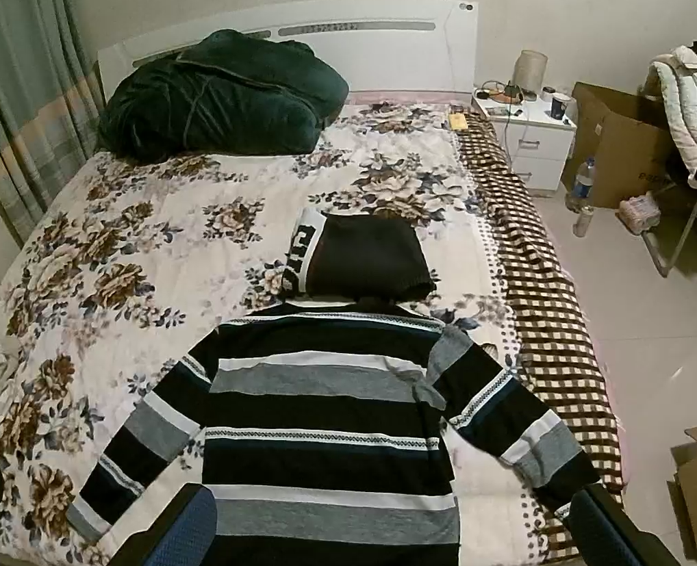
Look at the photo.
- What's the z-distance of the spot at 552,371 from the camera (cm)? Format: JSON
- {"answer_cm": 72}
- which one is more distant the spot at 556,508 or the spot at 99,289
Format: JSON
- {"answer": "spot at 99,289"}
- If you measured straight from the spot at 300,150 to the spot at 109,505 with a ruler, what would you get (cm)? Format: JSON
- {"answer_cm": 113}
